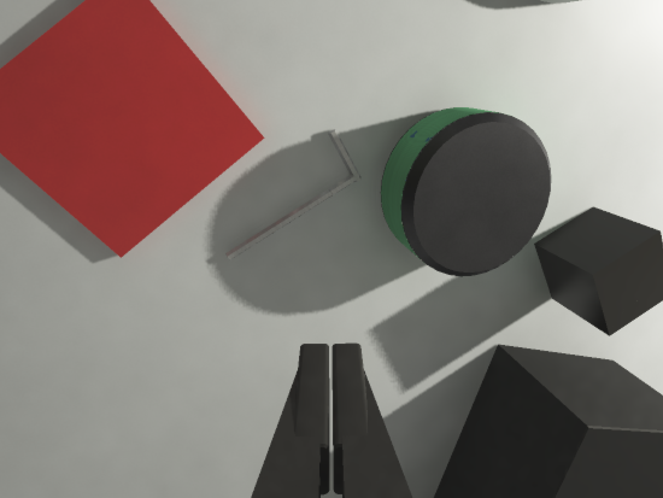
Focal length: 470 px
Question: Operator here: in the gripper camera, should I jog up or down to aim at the tile at (112, 116)?
[A] up
[B] down
Answer: A

Question: fingers -> the can at (465, 189): lateral, vertical, depth?
[A] 6.6 cm to the right / 3.2 cm down / 9.3 cm forward
[B] 6.6 cm to the right / 3.2 cm up / 9.3 cm forward
[C] 6.6 cm to the left / 3.2 cm up / 9.3 cm forward
[D] 6.6 cm to the left / 3.2 cm down / 9.3 cm forward
Answer: B

Question: gap between jaw tips and the cube at (605, 268)?
[A] 28.1 cm
[B] 18.3 cm
Answer: B

Question: Does the tile at (112, 116) lie left or right of the jaws?
[A] left
[B] right
Answer: A

Question: How far ahead along the tool axis is the surface at (532, 481) from the TCP?
[A] 8.5 cm
[B] 12.4 cm
Answer: A

Question: In this wrist-cam shot, is the surface at (481, 275) on the left or the right side of the fingers?
[A] left
[B] right
Answer: B

